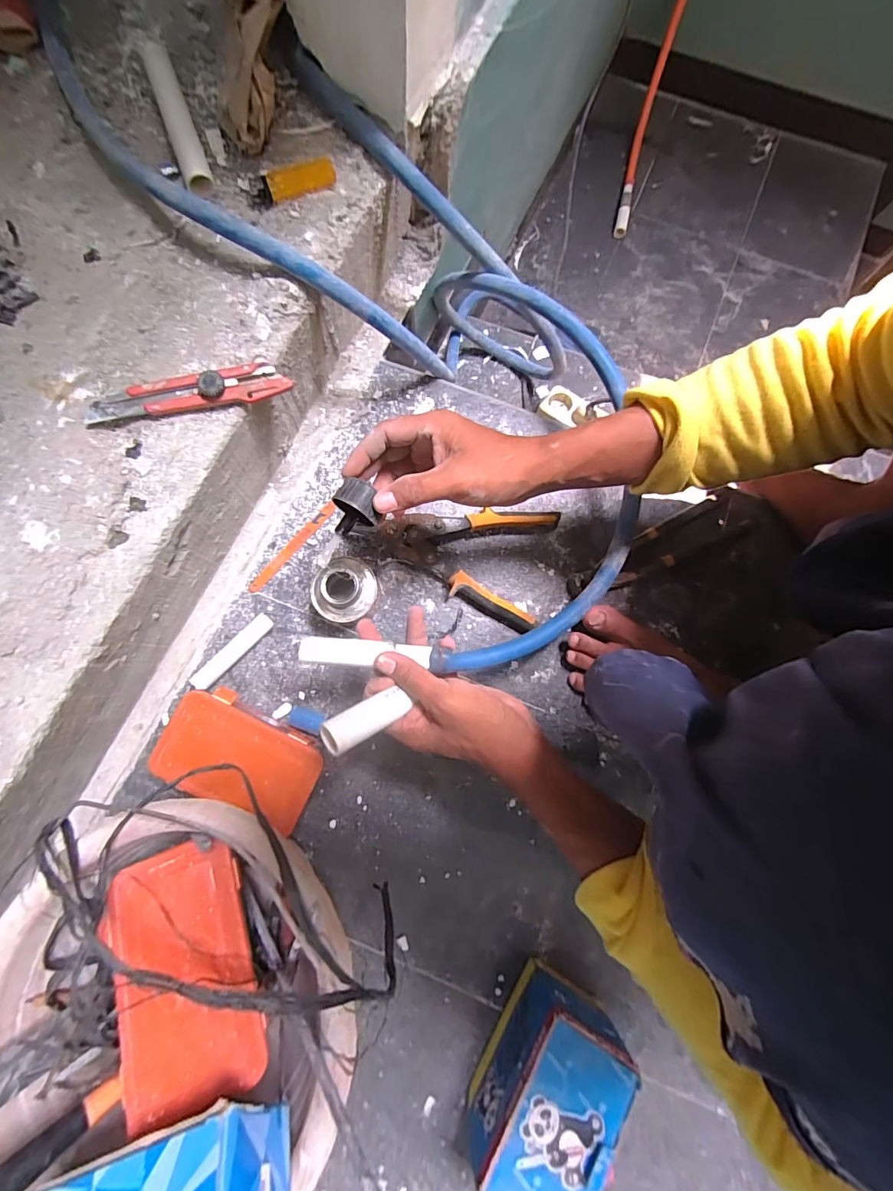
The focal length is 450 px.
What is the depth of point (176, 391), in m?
0.382
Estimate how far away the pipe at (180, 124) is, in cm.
43.1
